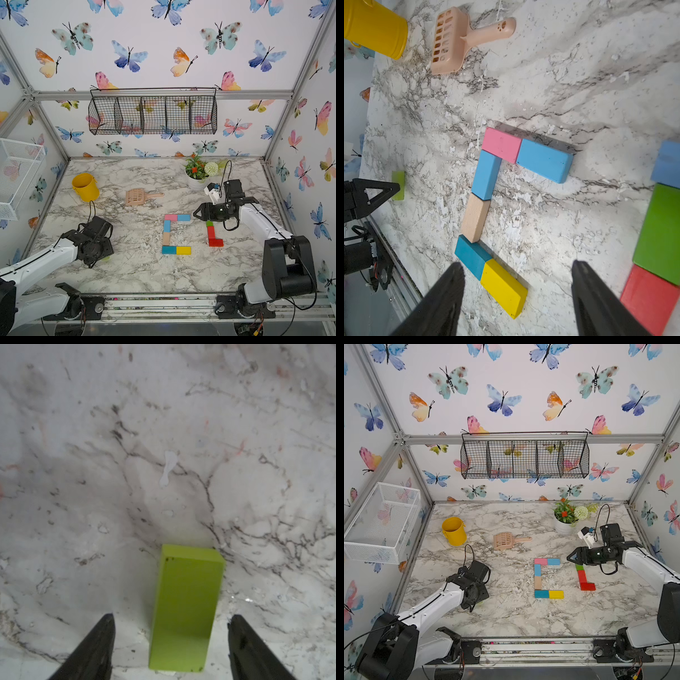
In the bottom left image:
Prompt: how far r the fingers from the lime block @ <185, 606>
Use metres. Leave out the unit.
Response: 0.013

